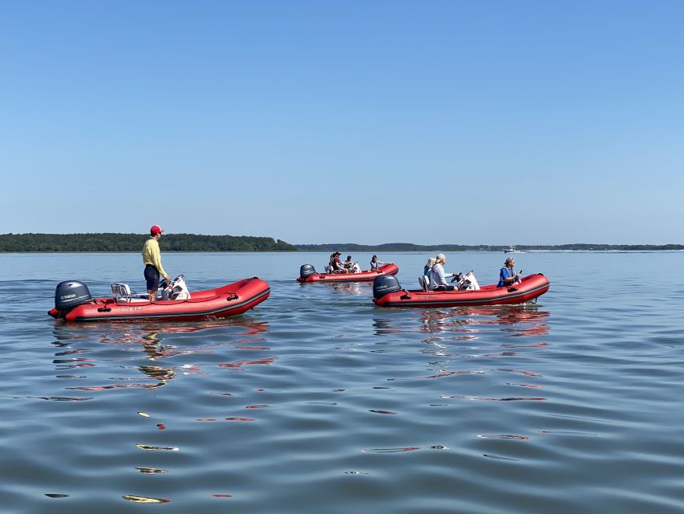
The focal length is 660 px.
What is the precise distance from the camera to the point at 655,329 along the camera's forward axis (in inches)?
576

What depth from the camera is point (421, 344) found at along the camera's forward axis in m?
12.2

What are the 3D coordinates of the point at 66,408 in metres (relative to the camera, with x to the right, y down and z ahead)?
(-3.03, 1.67, 7.29)

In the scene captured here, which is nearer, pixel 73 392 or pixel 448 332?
pixel 73 392

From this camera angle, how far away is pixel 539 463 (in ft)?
17.5

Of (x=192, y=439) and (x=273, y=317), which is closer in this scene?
(x=192, y=439)

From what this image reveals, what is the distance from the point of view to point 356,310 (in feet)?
62.2

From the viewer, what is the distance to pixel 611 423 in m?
6.56

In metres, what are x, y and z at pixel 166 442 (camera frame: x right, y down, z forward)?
(-1.58, 1.67, 5.95)

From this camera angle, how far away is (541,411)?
23.0 feet

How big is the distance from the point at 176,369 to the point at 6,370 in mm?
2470

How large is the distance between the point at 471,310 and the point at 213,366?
33.4ft

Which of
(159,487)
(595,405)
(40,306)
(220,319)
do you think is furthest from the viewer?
(40,306)

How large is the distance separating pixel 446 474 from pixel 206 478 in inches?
72.2

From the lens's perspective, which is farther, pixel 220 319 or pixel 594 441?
pixel 220 319

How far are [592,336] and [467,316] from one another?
13.5 feet

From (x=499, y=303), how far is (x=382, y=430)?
13.6 m

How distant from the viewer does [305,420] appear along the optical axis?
264 inches

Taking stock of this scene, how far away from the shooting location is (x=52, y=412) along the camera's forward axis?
23.4 feet

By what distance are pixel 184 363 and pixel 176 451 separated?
4.64 metres

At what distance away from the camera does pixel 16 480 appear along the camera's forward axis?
502 centimetres

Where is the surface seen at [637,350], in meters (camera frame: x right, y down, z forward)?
(5.14, 1.63, 11.52)

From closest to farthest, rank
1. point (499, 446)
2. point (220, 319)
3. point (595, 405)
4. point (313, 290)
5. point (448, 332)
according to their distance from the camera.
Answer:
point (499, 446) → point (595, 405) → point (448, 332) → point (220, 319) → point (313, 290)
